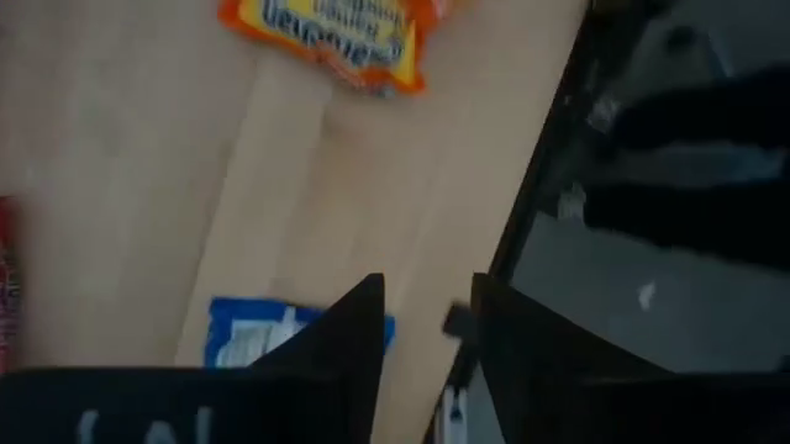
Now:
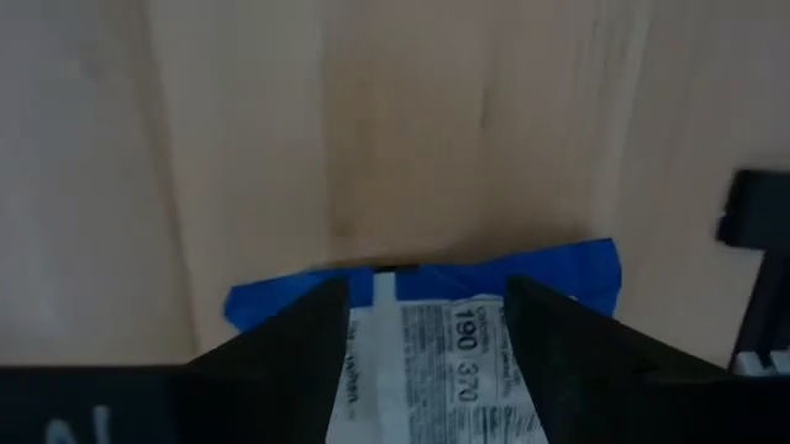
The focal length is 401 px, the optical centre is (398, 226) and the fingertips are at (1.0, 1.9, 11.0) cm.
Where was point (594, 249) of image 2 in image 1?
[386, 320]
